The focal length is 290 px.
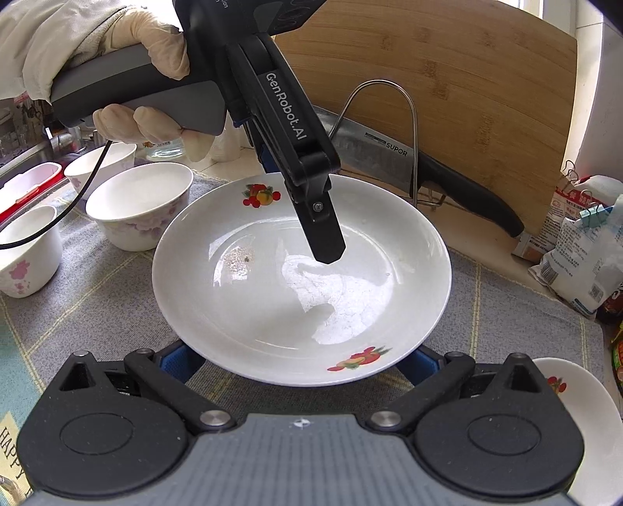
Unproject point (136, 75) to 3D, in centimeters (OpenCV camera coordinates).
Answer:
(-9.6, -11.1, 12.1)

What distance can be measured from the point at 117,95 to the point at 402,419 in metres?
0.201

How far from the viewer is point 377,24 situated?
22.8 cm

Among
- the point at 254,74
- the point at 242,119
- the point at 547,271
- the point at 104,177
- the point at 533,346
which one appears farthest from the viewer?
the point at 104,177

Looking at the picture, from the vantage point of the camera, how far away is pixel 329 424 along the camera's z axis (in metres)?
0.055

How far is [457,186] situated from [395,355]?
0.206 m

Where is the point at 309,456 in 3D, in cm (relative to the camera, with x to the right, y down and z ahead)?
(0.1, 3.6, 4.6)

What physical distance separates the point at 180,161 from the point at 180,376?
1.352ft

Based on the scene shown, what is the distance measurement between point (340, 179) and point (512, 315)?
0.202 meters

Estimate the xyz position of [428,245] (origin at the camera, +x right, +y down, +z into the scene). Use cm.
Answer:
(7.6, -1.3, 16.2)

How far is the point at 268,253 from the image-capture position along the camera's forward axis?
0.190 metres

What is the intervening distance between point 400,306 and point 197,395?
0.118m

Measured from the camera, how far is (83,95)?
0.376 feet

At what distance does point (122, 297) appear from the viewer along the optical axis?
0.211 metres

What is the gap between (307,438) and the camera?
51 millimetres

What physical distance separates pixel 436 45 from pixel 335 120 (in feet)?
0.480

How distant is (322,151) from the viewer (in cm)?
10.4

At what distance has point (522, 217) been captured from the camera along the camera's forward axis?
0.234m

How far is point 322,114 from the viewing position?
285 millimetres

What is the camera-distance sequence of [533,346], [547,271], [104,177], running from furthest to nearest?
[104,177], [547,271], [533,346]

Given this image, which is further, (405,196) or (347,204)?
(405,196)

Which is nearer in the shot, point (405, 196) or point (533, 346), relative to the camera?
point (533, 346)

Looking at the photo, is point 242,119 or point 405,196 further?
point 405,196
